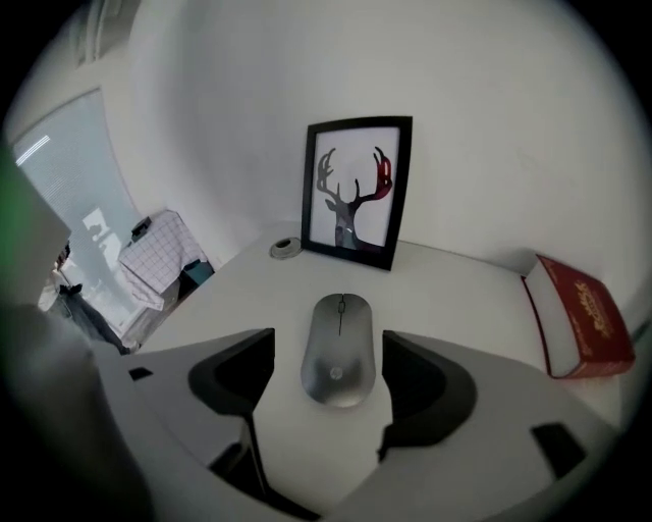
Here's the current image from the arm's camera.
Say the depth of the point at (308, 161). It's about 0.215 m away.
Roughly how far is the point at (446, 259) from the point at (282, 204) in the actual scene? Close to 0.342 m.
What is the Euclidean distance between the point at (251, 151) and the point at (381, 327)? Around 0.400 m.
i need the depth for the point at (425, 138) 0.146 m.
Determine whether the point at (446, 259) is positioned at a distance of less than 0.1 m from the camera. No
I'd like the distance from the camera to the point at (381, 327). 0.146 m.
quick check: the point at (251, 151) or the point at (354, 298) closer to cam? The point at (354, 298) is nearer the lens.
